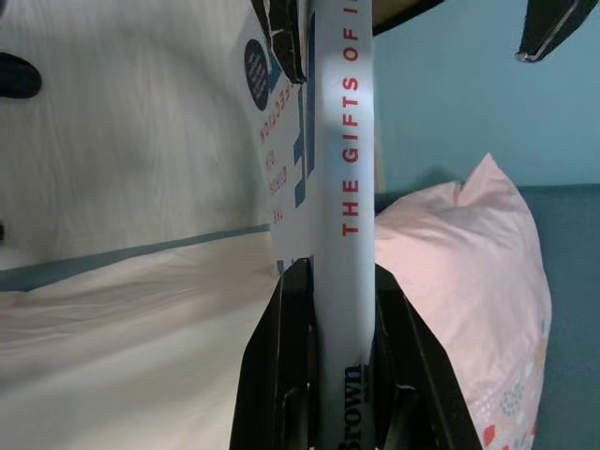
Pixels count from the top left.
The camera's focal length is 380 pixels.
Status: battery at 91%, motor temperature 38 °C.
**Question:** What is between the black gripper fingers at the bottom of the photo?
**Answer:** A white book is between the black gripper fingers.

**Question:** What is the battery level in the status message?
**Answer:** 91%

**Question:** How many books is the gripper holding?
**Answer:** The gripper is holding one book.

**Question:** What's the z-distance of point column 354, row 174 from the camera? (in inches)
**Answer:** 3.1 inches

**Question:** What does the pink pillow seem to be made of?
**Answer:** It seems to be made of soft fabric.

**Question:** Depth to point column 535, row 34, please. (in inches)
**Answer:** 3.6 inches

